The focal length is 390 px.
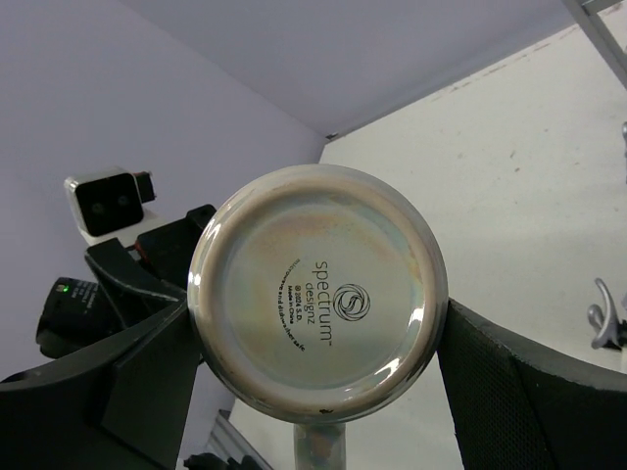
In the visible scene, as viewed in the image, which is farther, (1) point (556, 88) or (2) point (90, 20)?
(2) point (90, 20)

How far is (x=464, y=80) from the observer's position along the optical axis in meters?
0.627

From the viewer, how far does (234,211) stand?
4.77 inches

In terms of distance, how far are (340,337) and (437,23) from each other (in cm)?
62.7

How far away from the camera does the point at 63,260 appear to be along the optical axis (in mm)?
732

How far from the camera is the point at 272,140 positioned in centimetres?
97.8

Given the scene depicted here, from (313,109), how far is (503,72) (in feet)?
1.584

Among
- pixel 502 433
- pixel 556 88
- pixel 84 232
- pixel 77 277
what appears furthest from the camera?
pixel 77 277

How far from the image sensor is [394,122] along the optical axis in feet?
2.494

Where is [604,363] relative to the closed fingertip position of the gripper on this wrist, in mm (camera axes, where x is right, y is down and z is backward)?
(239, 85, -170)

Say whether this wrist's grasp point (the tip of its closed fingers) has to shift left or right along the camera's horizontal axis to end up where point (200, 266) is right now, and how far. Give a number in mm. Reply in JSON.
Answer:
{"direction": "left", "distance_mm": 37}

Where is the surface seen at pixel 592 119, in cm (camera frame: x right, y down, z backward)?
(29.6, -13.2, -41.5)

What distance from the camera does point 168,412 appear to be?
4.15 inches

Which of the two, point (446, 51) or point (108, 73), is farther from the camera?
point (108, 73)

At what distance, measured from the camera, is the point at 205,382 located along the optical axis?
0.856m

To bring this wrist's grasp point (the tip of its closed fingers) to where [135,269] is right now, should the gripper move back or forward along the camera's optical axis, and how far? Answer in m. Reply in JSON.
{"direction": "forward", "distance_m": 0.089}

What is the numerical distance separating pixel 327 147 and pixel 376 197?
88.9cm

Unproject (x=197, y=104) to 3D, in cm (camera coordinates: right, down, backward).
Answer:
(-28.5, -31.5, -88.2)

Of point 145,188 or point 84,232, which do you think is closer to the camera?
point 84,232

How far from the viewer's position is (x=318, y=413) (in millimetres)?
119

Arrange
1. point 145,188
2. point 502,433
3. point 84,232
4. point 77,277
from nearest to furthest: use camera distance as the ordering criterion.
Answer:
point 502,433, point 84,232, point 145,188, point 77,277

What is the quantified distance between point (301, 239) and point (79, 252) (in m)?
0.779

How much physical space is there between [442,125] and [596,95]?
0.234 m

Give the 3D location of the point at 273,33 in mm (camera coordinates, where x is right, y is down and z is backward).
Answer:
(-93, -404, -745)

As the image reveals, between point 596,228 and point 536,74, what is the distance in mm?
251

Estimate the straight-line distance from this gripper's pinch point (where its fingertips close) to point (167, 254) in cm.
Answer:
15.4

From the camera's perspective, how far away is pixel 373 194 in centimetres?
12.1
